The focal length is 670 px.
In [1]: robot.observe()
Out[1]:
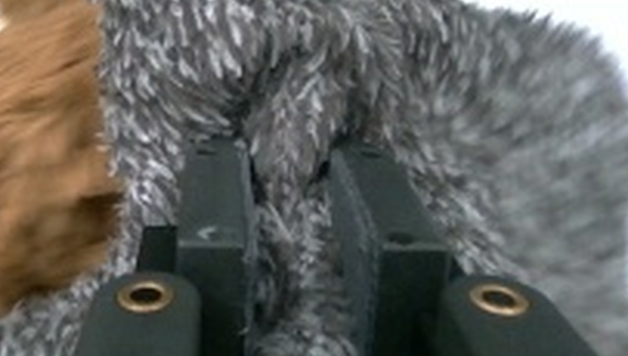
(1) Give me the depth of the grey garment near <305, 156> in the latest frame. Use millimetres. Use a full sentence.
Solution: The distance between the lens and the grey garment near <305, 156> in the latest frame is 106 mm.
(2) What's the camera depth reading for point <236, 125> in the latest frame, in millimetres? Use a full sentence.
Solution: The distance between the lens and point <236, 125> in the latest frame is 113 mm.
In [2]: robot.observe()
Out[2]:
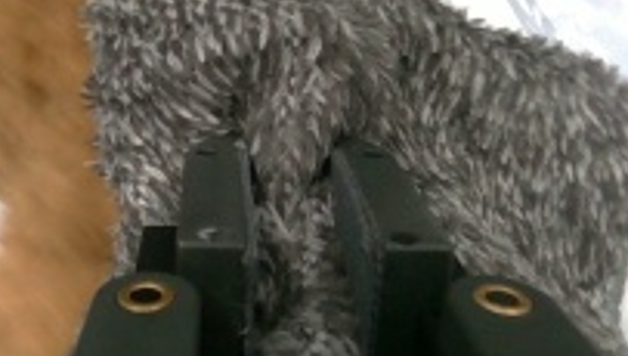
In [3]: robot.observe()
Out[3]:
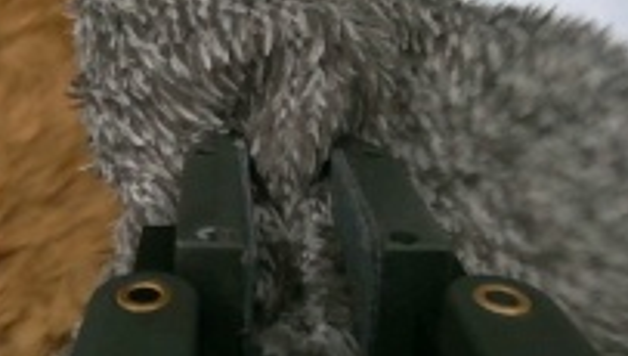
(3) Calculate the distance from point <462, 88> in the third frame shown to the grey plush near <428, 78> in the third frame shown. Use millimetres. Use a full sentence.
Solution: Point <462, 88> in the third frame shown and the grey plush near <428, 78> in the third frame shown are 7 mm apart.
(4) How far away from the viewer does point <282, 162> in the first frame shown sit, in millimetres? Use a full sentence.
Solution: The camera is separated from point <282, 162> in the first frame shown by 106 mm.
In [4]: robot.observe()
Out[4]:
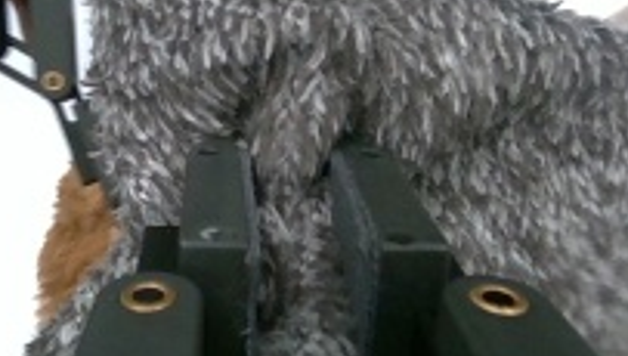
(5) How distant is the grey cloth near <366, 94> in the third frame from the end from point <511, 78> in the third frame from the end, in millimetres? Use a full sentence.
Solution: Measured in 3D, the distance from point <511, 78> in the third frame from the end to the grey cloth near <366, 94> in the third frame from the end is 33 mm.
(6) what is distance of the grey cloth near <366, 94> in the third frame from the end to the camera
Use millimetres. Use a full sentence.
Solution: The grey cloth near <366, 94> in the third frame from the end appears at a camera distance of 127 mm.
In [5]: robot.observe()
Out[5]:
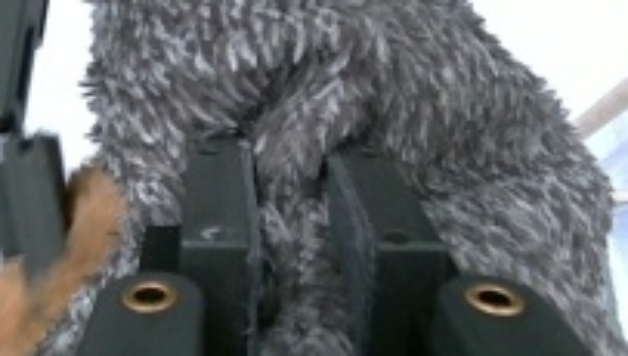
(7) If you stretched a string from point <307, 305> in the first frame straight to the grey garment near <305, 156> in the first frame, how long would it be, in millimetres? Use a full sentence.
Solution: The 3D distance between point <307, 305> in the first frame and the grey garment near <305, 156> in the first frame comes to 24 mm.
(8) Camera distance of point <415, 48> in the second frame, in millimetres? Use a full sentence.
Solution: From the lens, point <415, 48> in the second frame is about 142 mm away.
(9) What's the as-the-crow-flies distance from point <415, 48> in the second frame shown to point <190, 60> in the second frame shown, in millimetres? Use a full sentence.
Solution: Point <415, 48> in the second frame shown and point <190, 60> in the second frame shown sit about 49 mm from each other.
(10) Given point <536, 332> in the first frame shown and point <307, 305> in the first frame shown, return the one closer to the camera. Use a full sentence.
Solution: When point <536, 332> in the first frame shown and point <307, 305> in the first frame shown are compared by distance to the camera, the closer is point <536, 332> in the first frame shown.
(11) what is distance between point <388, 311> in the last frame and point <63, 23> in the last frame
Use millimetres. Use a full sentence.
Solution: The estimated distance from point <63, 23> in the last frame to point <388, 311> in the last frame is 420 mm.
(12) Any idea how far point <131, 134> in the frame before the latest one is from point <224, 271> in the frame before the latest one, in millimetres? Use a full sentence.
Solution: In the real scene, point <131, 134> in the frame before the latest one and point <224, 271> in the frame before the latest one are separated by 42 mm, point to point.
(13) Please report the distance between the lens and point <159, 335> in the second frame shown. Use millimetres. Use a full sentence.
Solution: The estimated depth of point <159, 335> in the second frame shown from the camera is 64 mm.
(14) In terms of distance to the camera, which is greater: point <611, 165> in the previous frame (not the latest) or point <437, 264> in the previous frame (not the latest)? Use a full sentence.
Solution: Out of point <611, 165> in the previous frame (not the latest) and point <437, 264> in the previous frame (not the latest), the one further from the camera is point <611, 165> in the previous frame (not the latest).
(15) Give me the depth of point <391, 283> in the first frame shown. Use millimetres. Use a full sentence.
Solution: The depth at point <391, 283> in the first frame shown is 78 mm.
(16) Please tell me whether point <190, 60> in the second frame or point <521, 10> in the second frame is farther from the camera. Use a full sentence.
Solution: Of point <190, 60> in the second frame and point <521, 10> in the second frame, the camera is farther from point <521, 10> in the second frame.
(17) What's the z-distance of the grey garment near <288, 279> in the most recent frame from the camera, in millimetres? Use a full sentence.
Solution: The grey garment near <288, 279> in the most recent frame lies at roughly 92 mm from the camera.
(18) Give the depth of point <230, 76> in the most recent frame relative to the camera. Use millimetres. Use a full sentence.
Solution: Seen from the camera, point <230, 76> in the most recent frame lies at a depth of 96 mm.
